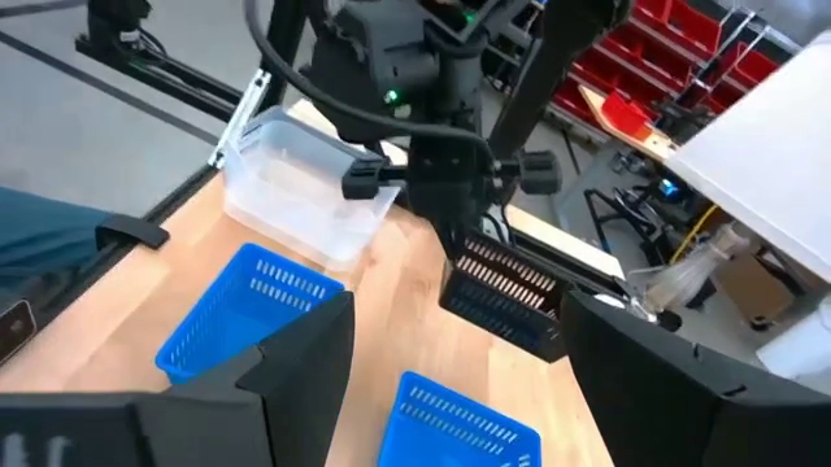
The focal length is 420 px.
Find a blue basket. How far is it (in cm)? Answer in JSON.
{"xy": [264, 291], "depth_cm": 43.4}
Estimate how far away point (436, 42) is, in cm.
26.2
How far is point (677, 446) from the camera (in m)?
0.07
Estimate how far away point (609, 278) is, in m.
0.76
